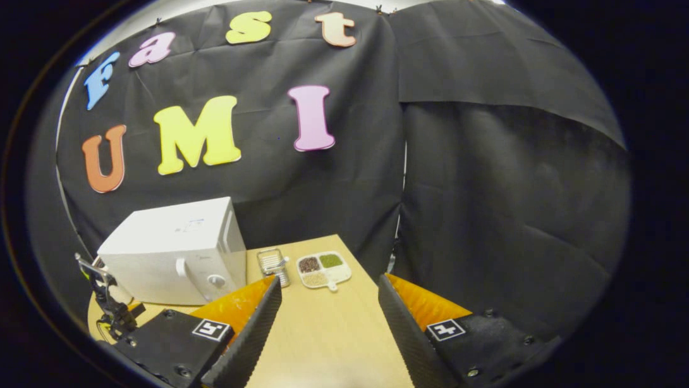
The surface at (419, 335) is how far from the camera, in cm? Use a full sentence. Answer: Seen from the camera, the surface at (419, 335) lies at a depth of 6.3 centimeters.
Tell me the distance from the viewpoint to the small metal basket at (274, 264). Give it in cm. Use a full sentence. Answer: The camera depth at the small metal basket at (274, 264) is 58.4 centimeters.
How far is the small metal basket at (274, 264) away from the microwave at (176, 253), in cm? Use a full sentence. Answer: The actual distance between the small metal basket at (274, 264) and the microwave at (176, 253) is close to 33.1 centimeters.
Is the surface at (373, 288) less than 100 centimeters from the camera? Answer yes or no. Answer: yes
